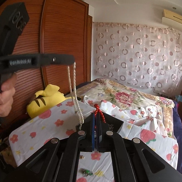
Which is further off, the strawberry-print cloth @ (42, 126) or point (53, 162)? Use a full sentence.
Given the strawberry-print cloth @ (42, 126) and point (53, 162), the farther one from the lens is the strawberry-print cloth @ (42, 126).

Where along the depth axis is point (65, 38), counting from the camera? Give it in meters. Tell me briefly.
Looking through the camera, point (65, 38) is about 0.866 m away.

What is the distance between the camera and the wooden wardrobe @ (62, 42)? Give it in meters. Use a full sentence.
Relative to the camera, the wooden wardrobe @ (62, 42) sits at a depth of 0.854 m.

